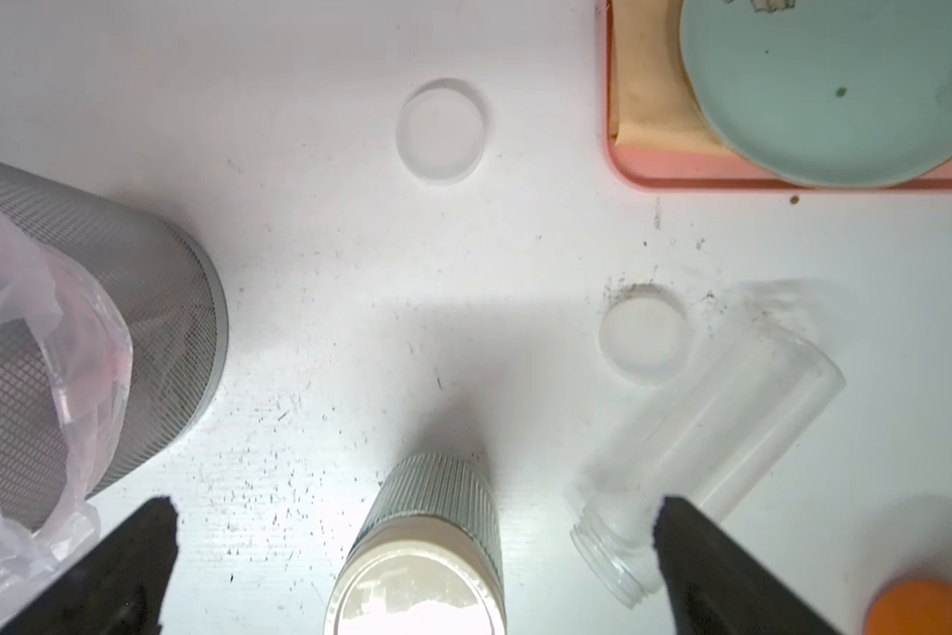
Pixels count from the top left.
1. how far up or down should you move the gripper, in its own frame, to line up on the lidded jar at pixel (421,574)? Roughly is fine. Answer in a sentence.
The gripper's vertical error to the lidded jar at pixel (421,574), expressed in its own frame, is 12 centimeters down.
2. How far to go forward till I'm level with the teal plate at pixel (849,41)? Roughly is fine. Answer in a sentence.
The remaining forward travel before the fingers are even with the teal plate at pixel (849,41) is 29 centimeters.
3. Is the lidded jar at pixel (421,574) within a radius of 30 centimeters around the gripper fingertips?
yes
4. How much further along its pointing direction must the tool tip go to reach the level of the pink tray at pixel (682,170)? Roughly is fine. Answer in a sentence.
The approach-axis offset between the TCP and the pink tray at pixel (682,170) is 27 centimeters.
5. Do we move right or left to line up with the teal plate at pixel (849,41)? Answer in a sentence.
Compared with the jaws, the teal plate at pixel (849,41) is off to the right.
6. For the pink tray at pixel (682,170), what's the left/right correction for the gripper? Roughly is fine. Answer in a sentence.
The off-center distance of the pink tray at pixel (682,170) from the gripper centerline is 19 centimeters right.
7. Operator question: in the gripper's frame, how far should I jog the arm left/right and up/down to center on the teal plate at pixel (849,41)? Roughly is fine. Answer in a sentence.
The sideways and vertical offset from the gripper's axis to the teal plate at pixel (849,41) is 29 centimeters right and 6 centimeters up.
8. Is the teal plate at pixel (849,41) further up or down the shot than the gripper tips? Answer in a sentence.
In the shot, the teal plate at pixel (849,41) appears further up.
